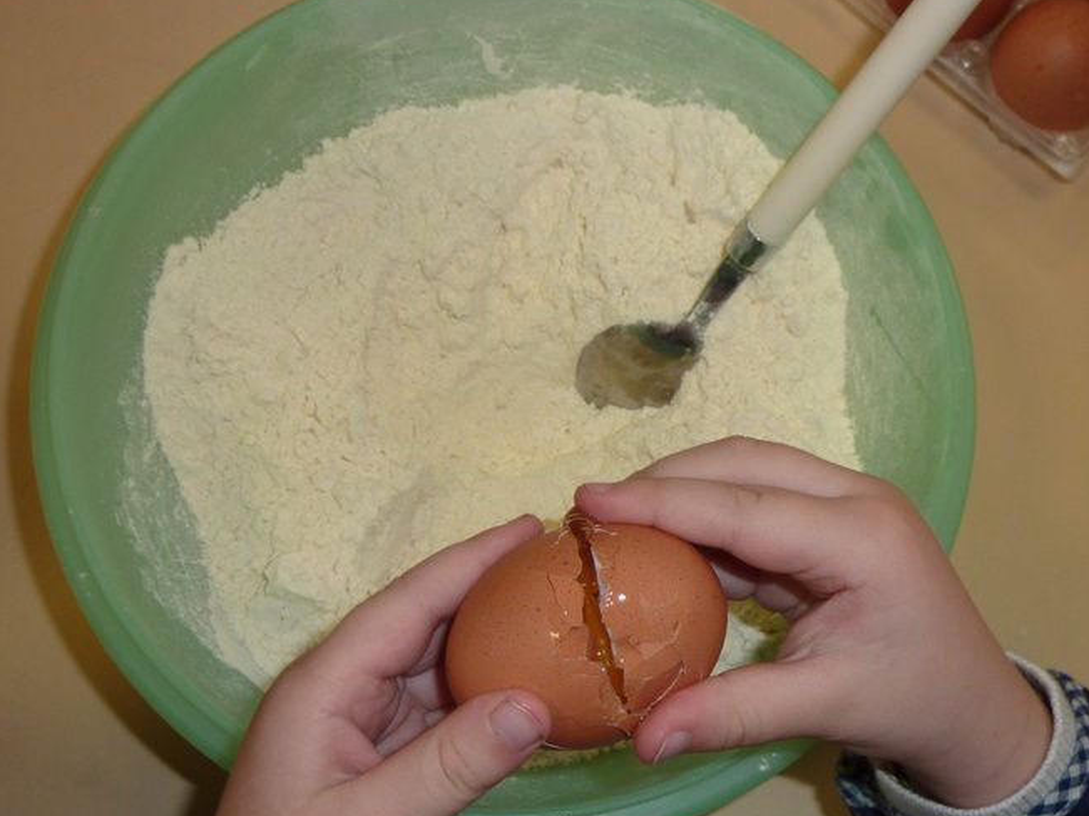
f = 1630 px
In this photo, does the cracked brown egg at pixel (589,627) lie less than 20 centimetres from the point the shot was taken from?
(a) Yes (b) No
(b) No
